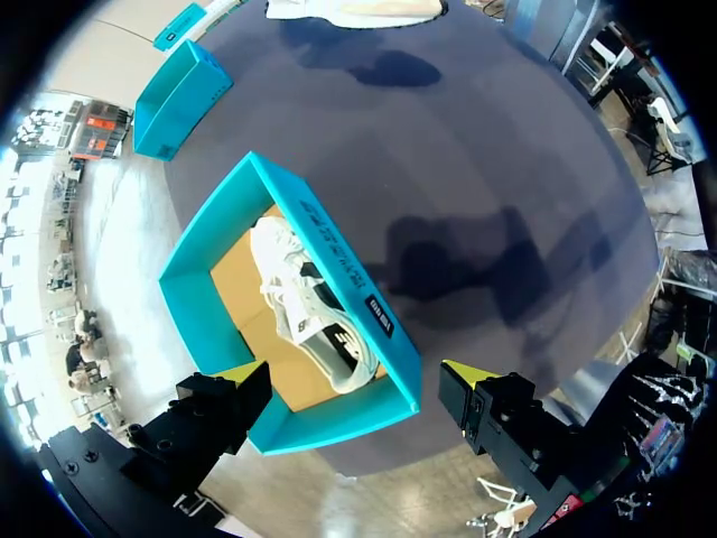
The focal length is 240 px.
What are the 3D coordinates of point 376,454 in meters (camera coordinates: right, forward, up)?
(0.044, 0.401, -0.386)

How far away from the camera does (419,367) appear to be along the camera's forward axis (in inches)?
12.57

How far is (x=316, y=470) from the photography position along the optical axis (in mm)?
1399

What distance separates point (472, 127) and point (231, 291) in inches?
21.39

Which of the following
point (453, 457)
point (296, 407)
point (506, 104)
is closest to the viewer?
point (506, 104)

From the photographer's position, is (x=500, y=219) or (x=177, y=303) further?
(x=177, y=303)

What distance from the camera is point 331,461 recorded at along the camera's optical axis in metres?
0.432

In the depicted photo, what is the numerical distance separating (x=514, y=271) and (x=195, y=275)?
586 mm

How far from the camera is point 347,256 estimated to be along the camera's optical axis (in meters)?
0.333

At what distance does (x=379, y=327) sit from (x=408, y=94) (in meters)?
0.389

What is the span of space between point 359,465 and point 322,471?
151.1 centimetres

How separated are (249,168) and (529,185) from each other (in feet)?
1.391

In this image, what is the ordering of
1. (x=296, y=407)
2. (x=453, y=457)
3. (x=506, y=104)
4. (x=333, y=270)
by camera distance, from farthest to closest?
(x=453, y=457) > (x=296, y=407) > (x=506, y=104) > (x=333, y=270)

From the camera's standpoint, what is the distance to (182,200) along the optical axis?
472 mm

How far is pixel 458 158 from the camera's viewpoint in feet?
1.042

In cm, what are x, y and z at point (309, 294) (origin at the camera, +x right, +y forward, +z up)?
(-5.8, 29.0, -2.4)

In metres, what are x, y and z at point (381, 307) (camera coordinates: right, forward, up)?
(0.035, 0.324, -0.046)

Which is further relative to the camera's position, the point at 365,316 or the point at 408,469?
the point at 408,469

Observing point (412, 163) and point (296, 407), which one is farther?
point (296, 407)

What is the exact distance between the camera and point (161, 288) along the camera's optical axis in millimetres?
317

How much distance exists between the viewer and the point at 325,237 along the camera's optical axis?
29.5 centimetres

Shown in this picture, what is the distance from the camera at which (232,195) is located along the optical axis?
0.294m

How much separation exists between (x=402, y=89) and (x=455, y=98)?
0.096 meters
